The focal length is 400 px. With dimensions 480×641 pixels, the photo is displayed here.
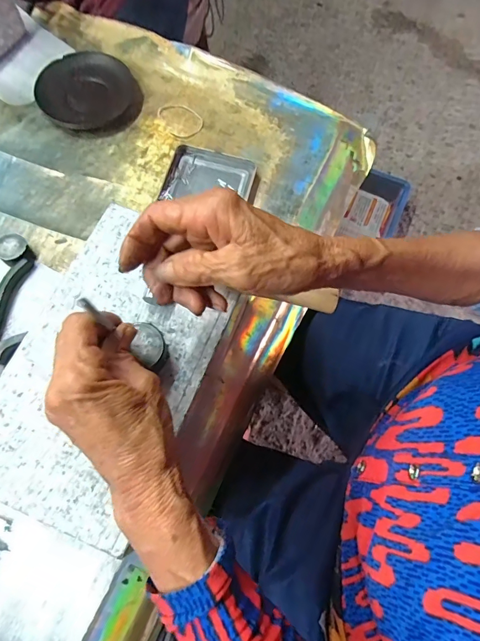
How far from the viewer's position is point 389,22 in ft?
4.817

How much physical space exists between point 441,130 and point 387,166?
0.733 ft

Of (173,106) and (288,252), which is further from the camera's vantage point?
(173,106)

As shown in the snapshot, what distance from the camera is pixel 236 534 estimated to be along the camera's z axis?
37.6 cm

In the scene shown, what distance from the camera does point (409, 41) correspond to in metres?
1.421

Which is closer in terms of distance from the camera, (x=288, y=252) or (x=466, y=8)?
(x=288, y=252)

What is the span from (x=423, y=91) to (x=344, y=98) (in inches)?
10.50

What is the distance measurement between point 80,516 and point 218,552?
0.337ft

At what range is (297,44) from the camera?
1.434 metres

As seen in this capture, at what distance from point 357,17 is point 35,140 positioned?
1519mm

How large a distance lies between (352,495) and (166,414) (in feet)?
0.651

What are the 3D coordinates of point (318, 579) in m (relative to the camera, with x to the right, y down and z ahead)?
(0.068, 0.226, 0.350)

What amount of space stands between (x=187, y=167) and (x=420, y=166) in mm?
964

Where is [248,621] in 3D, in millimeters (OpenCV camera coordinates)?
(5, 160, 214)

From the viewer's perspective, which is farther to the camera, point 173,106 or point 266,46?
point 266,46

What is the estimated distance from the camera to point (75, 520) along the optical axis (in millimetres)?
268

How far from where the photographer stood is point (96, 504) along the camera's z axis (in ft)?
0.893

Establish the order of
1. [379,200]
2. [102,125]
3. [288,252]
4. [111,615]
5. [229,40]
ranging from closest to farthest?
[288,252] < [111,615] < [102,125] < [379,200] < [229,40]

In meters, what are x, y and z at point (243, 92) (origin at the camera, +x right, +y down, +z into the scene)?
(0.005, -0.293, 0.515)

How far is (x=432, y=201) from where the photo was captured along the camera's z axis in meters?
1.137

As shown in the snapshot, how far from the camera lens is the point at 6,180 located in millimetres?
463

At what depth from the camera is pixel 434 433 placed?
283 millimetres

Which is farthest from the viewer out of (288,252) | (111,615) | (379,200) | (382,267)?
(379,200)
